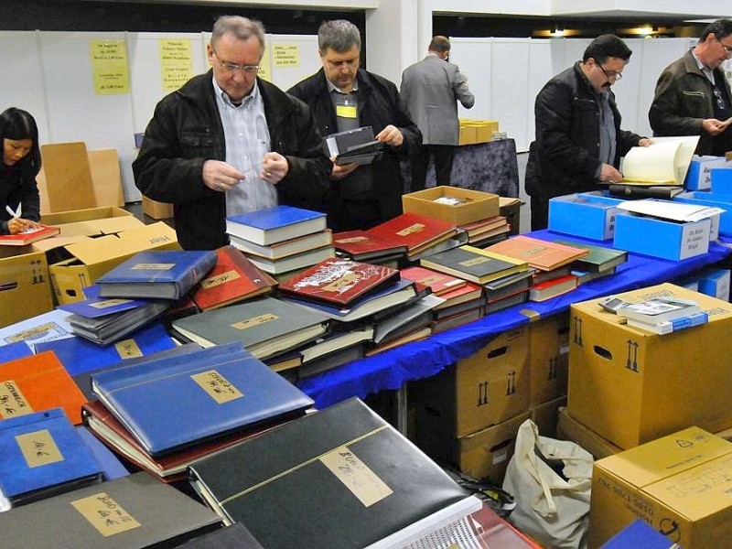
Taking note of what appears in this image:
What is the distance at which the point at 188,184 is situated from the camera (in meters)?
2.05

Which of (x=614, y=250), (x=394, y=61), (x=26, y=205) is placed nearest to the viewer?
(x=614, y=250)

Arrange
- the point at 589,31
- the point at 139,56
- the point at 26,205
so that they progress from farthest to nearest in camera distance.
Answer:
the point at 589,31
the point at 139,56
the point at 26,205

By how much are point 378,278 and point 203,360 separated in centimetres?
58

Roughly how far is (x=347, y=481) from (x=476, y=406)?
1142 millimetres

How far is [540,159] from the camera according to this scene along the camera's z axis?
3.31 metres

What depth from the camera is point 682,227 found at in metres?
2.42

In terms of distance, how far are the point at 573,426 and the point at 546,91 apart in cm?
175

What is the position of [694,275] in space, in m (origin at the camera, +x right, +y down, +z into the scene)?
(1.33, 0.01, 2.69)

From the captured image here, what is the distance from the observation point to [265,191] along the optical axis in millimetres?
2252

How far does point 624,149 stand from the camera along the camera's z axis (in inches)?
136

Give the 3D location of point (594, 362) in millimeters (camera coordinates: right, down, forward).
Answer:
(662, 256, 1926)

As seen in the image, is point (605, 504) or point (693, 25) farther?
point (693, 25)

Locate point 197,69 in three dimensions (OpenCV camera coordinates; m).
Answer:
(-1.37, -1.67, 5.41)

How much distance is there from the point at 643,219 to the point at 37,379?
6.96 feet

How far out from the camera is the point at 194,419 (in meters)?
1.03

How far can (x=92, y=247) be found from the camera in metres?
2.20

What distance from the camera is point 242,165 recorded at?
224 cm

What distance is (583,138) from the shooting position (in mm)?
3205

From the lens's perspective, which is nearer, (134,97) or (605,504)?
(605,504)

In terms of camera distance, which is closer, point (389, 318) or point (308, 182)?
point (389, 318)

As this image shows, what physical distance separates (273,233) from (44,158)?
365cm

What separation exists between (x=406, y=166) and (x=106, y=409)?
13.4ft
